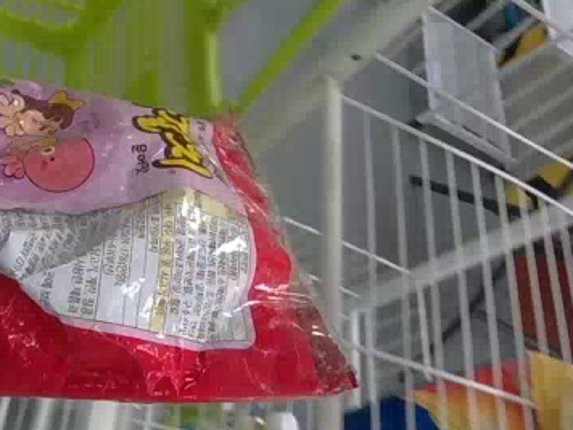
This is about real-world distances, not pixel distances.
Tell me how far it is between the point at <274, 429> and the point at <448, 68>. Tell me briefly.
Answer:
~1.879 metres
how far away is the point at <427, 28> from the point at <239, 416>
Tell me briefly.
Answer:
Around 1.953 metres.
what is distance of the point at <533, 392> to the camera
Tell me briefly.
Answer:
About 0.391 metres.
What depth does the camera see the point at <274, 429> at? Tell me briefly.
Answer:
Around 0.721 metres.
